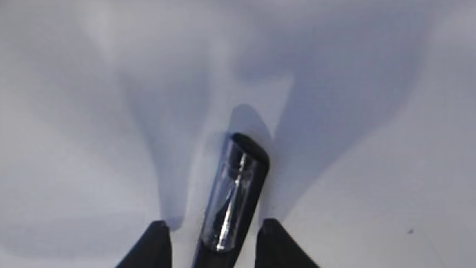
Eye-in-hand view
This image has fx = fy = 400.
sideways offset of the pen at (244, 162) from fingertips: Right 0.9 centimeters.
wrist image vertical delta from the tool axis to the pen: Up 2.5 centimeters.
range to the pen: 10.8 centimeters.
